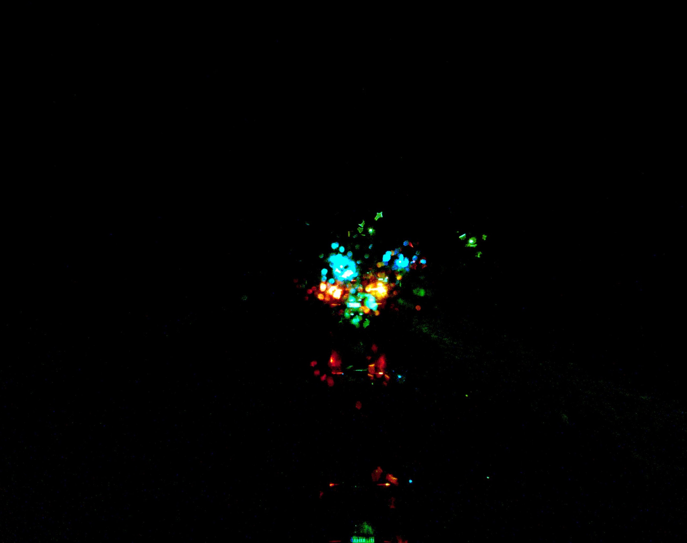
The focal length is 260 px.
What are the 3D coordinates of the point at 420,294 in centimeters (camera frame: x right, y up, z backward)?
(380, -125, -1347)

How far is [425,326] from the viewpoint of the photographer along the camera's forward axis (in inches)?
263

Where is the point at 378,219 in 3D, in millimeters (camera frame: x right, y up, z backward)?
(5801, 9693, -50228)

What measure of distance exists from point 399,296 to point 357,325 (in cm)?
807

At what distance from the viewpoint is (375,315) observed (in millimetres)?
7322

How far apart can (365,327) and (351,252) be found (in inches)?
1648

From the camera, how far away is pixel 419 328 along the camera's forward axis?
259 inches

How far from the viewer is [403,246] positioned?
83.2 feet

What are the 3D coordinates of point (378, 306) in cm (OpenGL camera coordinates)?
(87, -104, -736)

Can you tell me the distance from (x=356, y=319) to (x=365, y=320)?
704 mm

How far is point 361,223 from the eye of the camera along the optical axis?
4958cm

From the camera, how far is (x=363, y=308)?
24.0 ft

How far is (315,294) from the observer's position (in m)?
19.5

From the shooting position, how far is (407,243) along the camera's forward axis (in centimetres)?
2525

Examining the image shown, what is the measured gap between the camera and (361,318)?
7.29 meters

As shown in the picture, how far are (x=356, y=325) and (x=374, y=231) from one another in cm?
4204
